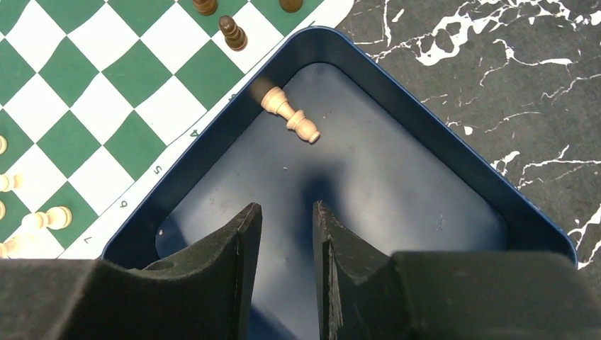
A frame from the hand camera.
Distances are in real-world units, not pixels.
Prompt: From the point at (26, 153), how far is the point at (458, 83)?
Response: Roughly 0.313 m.

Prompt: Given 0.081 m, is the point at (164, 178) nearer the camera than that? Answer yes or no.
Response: No.

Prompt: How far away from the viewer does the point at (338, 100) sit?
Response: Roughly 0.208 m.

